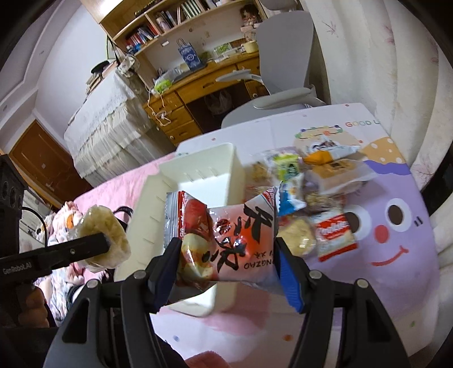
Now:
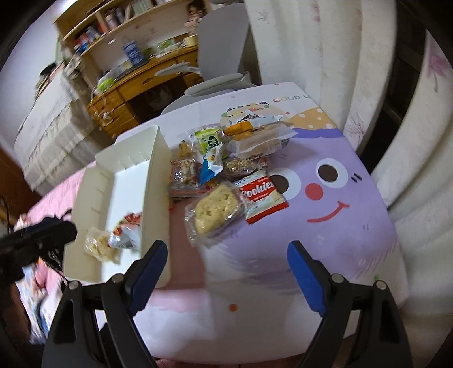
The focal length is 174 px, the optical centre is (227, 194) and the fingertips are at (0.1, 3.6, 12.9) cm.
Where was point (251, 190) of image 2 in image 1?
[327, 228]
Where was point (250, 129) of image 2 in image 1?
[331, 161]
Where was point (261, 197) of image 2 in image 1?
[335, 236]
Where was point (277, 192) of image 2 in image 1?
[350, 232]
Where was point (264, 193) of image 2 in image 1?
[339, 232]
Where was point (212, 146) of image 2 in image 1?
[291, 175]
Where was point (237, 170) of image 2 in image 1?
[317, 206]
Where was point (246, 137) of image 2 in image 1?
[329, 174]
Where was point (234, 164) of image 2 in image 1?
[314, 199]
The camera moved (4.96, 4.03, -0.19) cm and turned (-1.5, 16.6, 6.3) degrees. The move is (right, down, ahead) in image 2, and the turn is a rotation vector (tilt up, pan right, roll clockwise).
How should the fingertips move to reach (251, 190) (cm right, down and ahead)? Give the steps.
In image 1: (327, 228)
Lens distortion: too large to triangulate
Depth by eye ≈ 28.1 cm
Right of the camera = (x - centre x) × depth / focal length = (251 - 227) × 28.1 / 174 = 3.9 cm
Down from the camera = (y - centre y) × depth / focal length = (190 - 194) × 28.1 / 174 = -0.6 cm
Offset = (right, down, depth) - fingertips = (3.9, -0.6, 28.1) - (0.1, 3.6, 12.9) = (3.8, -4.2, 15.2) cm
Between the fingers? no
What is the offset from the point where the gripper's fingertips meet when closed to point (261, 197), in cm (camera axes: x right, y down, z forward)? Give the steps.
In image 1: (335, 236)
Lens distortion: too large to triangulate
Depth by eye ≈ 27.4 cm
Right of the camera = (x - centre x) × depth / focal length = (261 - 227) × 27.4 / 174 = 5.4 cm
Down from the camera = (y - centre y) × depth / focal length = (197 - 194) × 27.4 / 174 = 0.5 cm
Offset = (right, down, depth) - fingertips = (5.4, 0.5, 27.4) - (0.1, 3.6, 12.9) = (5.3, -3.1, 14.5) cm
Between the fingers? no
